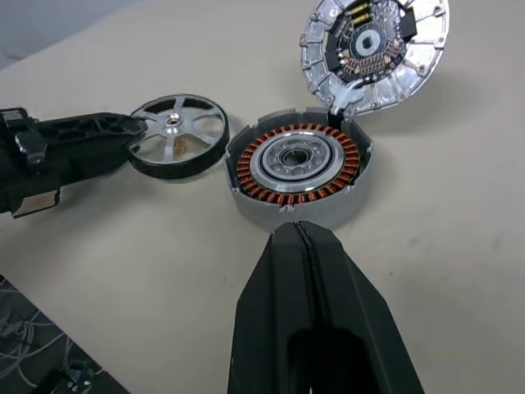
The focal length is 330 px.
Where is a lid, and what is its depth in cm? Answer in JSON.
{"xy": [371, 52], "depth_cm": 20.4}
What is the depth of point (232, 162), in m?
0.210
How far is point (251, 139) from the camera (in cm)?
22.6
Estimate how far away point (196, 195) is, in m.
0.228
